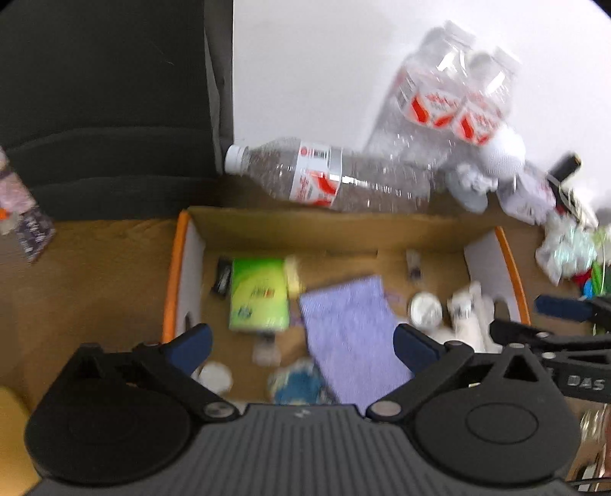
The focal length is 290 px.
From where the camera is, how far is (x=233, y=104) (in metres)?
0.30

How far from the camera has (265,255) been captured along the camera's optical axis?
0.929 ft

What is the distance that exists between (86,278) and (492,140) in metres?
0.50

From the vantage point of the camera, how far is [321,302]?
256 mm

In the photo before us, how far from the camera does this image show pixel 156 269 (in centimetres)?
26.2

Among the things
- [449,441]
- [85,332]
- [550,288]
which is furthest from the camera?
[550,288]

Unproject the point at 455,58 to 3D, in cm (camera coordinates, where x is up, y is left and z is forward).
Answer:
(19.4, -14.8, 20.0)

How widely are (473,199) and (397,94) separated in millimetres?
204

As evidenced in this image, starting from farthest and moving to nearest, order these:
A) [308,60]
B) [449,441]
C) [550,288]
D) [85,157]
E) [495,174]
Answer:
[550,288]
[495,174]
[308,60]
[85,157]
[449,441]

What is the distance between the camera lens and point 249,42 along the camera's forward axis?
0.732 ft

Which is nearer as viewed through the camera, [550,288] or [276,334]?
[276,334]

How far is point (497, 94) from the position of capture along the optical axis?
22.1 cm

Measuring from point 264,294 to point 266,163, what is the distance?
0.13 m

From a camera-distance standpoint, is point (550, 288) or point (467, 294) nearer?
point (467, 294)

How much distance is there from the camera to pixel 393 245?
0.29 metres

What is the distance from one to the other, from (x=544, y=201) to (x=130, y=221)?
0.60m

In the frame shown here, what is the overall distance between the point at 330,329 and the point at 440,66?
10.89 inches

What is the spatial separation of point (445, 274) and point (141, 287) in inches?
13.13

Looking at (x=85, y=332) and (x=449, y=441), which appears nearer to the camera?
(x=449, y=441)

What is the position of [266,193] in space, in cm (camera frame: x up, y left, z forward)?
(7.1, 4.4, 31.7)

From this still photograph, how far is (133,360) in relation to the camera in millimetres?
79

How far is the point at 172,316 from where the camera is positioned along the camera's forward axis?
17.9 centimetres

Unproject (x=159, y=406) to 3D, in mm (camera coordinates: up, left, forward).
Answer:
(-36, 35, 55)
